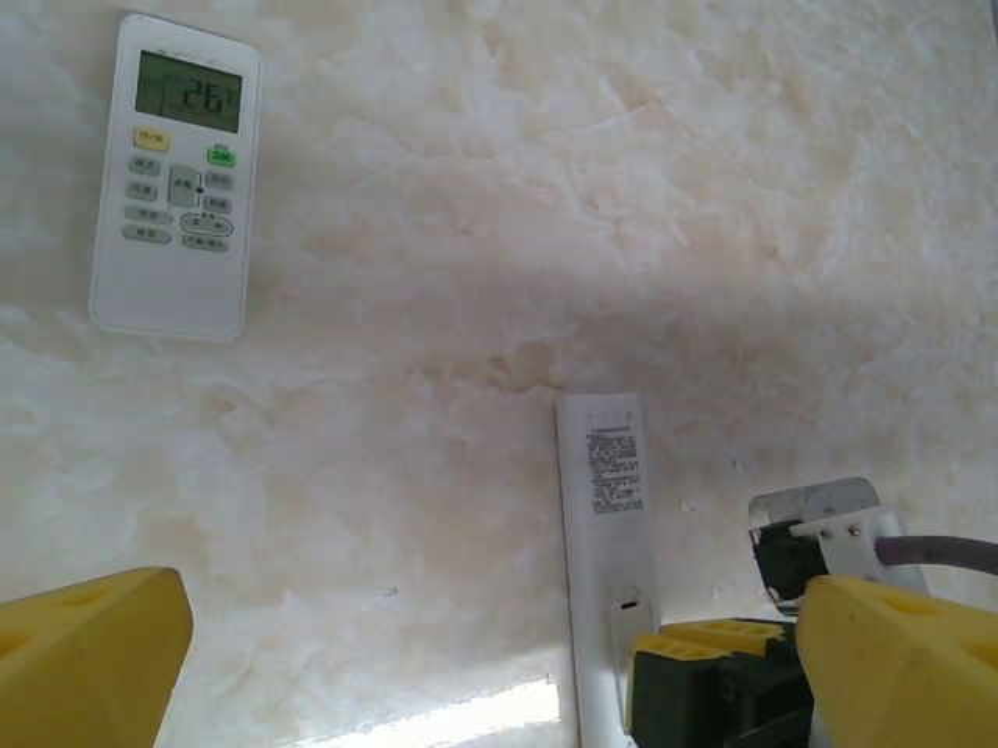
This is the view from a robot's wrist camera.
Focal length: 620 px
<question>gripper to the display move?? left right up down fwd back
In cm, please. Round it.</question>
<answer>13 to the left / 7 up / 20 forward</answer>
